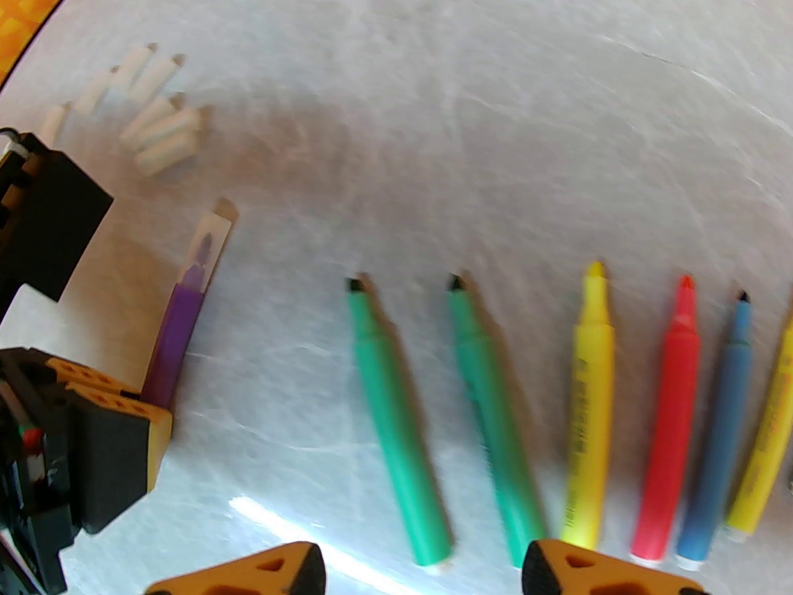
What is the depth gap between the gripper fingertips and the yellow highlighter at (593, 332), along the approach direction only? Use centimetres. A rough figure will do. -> 9 cm forward.
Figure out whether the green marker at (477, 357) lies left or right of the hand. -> My answer: right.
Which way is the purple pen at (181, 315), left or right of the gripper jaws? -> Left, that's it.
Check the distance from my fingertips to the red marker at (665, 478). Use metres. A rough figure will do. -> Roughly 0.12 m.
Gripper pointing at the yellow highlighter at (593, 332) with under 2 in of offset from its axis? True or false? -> False.
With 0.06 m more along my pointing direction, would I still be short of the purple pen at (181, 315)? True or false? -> True.
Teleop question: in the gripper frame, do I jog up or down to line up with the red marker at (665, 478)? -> Move the gripper down.
